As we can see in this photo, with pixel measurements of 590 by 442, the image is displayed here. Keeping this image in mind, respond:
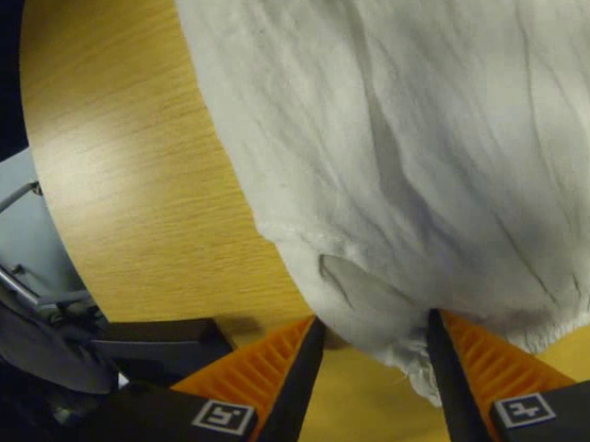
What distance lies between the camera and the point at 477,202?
0.108 metres

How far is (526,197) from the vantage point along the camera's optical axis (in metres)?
0.103

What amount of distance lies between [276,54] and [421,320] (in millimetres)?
128

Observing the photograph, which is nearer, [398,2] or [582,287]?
[398,2]

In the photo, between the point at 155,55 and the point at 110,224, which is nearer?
the point at 155,55

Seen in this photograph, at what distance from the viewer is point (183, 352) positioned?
14.5 centimetres

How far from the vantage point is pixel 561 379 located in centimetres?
7.0

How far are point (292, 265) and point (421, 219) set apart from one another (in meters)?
0.051

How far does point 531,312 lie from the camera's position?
0.120 m

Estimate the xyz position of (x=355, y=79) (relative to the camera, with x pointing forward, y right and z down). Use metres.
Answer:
(0.101, 0.018, -0.052)

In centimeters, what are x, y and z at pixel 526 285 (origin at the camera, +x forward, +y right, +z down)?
(11.5, 9.3, 3.4)

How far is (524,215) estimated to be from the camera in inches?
4.17

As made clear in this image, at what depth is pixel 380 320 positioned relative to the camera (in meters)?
0.130

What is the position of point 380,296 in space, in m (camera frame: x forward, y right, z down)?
(0.126, 0.032, 0.034)

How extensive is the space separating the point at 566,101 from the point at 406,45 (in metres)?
0.067

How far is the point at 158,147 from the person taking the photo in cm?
12.6

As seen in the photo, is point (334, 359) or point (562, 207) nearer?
point (562, 207)

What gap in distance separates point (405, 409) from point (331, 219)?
146 mm

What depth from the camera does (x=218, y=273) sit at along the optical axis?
14.2 cm

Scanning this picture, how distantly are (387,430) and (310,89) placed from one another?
22.4 cm

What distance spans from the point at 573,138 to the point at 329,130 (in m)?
0.094
